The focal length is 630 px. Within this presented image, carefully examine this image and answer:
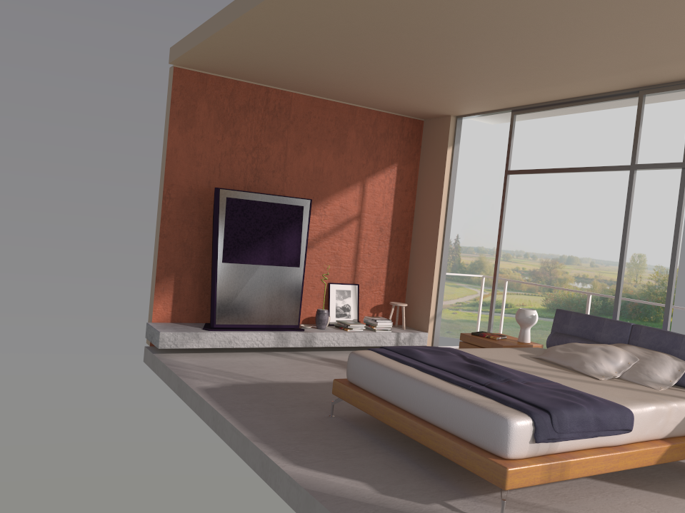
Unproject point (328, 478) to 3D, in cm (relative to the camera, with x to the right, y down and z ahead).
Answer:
(-9, 136, 388)

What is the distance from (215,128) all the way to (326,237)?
1974 mm

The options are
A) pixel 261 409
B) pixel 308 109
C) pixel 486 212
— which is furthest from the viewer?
pixel 486 212

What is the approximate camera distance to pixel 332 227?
8218 millimetres

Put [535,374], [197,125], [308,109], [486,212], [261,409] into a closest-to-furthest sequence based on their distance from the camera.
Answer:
[535,374] < [261,409] < [197,125] < [308,109] < [486,212]

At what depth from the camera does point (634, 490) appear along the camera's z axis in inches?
164

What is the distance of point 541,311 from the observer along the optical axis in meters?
24.6

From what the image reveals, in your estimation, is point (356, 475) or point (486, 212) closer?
point (356, 475)

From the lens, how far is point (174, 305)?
7264mm

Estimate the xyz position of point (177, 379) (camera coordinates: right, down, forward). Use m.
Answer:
(-1.56, 1.17, 5.98)

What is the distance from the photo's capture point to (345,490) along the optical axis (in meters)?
3.72

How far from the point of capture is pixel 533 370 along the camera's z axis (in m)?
4.98

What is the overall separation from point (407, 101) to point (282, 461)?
5.01m

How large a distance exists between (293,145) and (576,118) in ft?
63.3

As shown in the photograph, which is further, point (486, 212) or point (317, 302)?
point (486, 212)

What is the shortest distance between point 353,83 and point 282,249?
2.05 m

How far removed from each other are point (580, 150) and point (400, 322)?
59.2ft

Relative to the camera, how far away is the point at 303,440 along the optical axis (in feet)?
14.8

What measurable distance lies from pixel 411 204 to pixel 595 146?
58.7 feet

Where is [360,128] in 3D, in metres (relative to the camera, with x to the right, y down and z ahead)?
(0.23, -1.68, 8.30)

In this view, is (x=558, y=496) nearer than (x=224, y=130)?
Yes

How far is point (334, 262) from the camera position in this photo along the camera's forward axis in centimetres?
828

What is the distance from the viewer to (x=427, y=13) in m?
4.62
